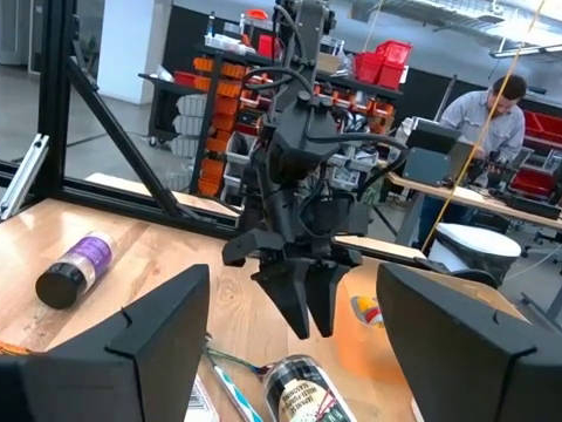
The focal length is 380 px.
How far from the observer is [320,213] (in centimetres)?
39.1

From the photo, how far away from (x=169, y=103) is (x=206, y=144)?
43.30 inches

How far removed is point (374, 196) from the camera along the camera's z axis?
4061 mm

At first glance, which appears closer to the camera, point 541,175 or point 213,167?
point 213,167

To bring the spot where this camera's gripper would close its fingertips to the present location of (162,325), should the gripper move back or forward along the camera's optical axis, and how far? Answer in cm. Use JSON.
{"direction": "back", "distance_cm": 4.2}

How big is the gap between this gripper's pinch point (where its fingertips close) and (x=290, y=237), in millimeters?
279

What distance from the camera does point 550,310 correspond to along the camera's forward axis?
2.698m

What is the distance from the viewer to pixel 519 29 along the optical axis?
173.38 inches

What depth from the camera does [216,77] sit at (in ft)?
7.731

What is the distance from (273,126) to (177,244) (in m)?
0.268

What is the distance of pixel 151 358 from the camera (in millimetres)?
62

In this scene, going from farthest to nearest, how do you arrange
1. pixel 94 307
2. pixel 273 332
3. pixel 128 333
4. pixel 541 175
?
pixel 541 175, pixel 273 332, pixel 94 307, pixel 128 333

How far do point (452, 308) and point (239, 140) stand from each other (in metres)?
2.442

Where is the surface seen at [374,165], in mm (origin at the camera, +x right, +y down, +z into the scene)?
(532, -261, 2232)

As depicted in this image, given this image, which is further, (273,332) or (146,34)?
(146,34)

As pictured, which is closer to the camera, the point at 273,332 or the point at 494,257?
the point at 273,332

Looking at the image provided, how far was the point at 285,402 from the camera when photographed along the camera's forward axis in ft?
0.979

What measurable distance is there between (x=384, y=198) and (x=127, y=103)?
11.257 ft

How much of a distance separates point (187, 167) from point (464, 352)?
2.968 meters

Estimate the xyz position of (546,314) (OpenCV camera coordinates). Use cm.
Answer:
(183.2, 71.9, 272.7)

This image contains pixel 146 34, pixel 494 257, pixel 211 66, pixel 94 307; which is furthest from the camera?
pixel 146 34

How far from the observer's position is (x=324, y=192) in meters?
0.403

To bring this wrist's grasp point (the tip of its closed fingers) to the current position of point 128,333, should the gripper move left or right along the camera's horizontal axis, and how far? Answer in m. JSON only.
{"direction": "left", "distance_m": 0.030}

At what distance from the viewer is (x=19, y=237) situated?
489mm

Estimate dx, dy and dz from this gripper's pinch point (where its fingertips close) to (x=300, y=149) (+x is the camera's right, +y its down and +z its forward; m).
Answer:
(0.014, -0.077, 0.251)

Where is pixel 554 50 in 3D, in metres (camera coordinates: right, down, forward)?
(3.135, -1.842, 4.553)

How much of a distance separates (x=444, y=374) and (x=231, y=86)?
248.3 centimetres
